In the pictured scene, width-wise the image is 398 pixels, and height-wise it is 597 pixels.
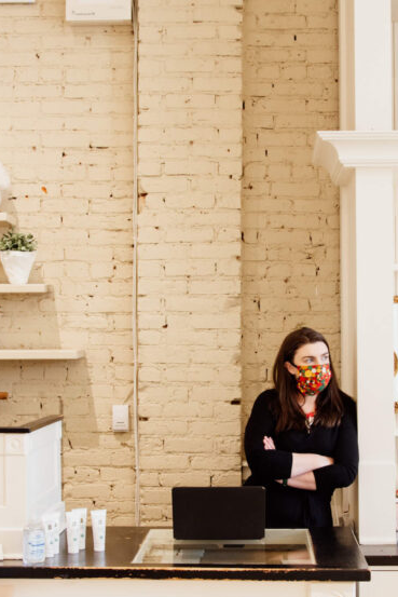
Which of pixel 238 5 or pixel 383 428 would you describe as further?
pixel 238 5

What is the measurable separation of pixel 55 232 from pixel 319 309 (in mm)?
1224

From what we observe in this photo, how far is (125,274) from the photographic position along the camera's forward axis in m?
4.47

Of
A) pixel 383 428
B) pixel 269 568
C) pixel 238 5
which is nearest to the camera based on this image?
pixel 269 568

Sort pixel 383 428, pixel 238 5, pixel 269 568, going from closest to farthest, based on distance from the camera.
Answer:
1. pixel 269 568
2. pixel 383 428
3. pixel 238 5

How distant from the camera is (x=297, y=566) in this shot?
2933 mm

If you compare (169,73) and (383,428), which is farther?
(169,73)

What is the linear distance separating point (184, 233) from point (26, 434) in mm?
1426

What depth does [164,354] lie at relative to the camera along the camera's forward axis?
14.2ft

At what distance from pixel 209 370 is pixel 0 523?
1359mm

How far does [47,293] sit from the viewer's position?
450cm

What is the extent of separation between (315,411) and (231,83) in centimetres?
157

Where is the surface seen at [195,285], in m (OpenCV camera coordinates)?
(-0.01, -0.06, 4.34)

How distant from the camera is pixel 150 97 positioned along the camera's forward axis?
4373 millimetres

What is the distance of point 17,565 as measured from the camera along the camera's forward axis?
10.1 feet

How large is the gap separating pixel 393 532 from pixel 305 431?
476 millimetres

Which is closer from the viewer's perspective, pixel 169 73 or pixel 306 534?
pixel 306 534

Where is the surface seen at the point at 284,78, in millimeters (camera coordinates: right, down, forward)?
(380, -982, 4434)

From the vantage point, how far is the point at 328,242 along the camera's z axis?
4402 mm

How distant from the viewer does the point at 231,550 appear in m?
3.08

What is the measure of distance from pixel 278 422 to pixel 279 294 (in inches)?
36.8

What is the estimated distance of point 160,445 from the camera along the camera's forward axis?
433cm

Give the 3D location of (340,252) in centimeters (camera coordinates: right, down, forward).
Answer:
(62, -20, 438)
